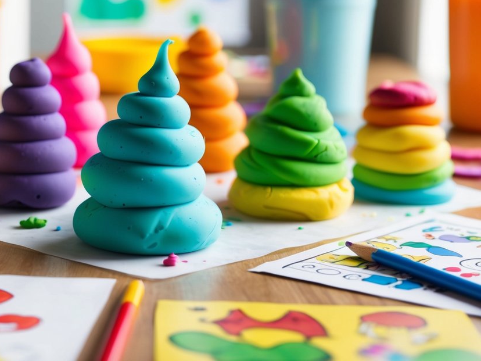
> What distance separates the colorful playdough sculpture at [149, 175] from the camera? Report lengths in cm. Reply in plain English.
The z-distance from the camera to the colorful playdough sculpture at [149, 175] is 67.7 cm.
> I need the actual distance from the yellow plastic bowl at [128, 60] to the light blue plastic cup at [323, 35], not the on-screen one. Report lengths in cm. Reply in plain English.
The vector from the yellow plastic bowl at [128, 60] to the light blue plastic cup at [323, 35] has a length of 15.0 cm.
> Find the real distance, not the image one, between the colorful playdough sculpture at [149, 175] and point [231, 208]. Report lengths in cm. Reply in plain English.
Between the colorful playdough sculpture at [149, 175] and point [231, 208], the distance is 8.9 cm.
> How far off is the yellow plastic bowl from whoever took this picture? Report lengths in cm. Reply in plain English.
Looking through the camera, the yellow plastic bowl is about 99.4 cm away.
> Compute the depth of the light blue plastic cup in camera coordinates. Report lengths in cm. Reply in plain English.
Looking through the camera, the light blue plastic cup is about 95.3 cm away.
